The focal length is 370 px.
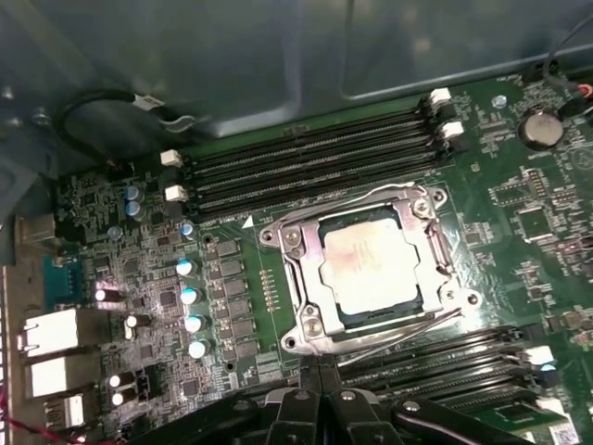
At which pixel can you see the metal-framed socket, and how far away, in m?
[304, 277], 0.186 m

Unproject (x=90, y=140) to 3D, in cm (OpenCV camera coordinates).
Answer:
(-10.2, -4.3, 18.3)

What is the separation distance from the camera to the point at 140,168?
21.0 centimetres

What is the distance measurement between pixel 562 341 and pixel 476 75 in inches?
5.87

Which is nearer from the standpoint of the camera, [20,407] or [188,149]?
[20,407]

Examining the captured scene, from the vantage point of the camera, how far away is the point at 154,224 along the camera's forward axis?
20.1 cm

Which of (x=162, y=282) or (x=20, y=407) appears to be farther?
(x=162, y=282)

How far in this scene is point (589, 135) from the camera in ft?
0.667

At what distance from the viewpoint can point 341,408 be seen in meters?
0.103

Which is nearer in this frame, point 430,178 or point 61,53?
point 61,53

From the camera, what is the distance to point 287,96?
0.637 ft

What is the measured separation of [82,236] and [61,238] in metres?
0.018

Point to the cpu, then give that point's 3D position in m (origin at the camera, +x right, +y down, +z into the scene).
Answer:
(377, 261), at (0.041, 0.018, 0.184)

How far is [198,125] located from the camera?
0.202 m

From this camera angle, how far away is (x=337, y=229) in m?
0.191

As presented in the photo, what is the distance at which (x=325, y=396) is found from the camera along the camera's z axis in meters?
0.118

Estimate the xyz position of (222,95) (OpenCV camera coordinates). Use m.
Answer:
(-0.036, -0.065, 0.183)

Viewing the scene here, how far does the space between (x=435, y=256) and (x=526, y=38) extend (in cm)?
12.3

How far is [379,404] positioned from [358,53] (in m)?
0.148
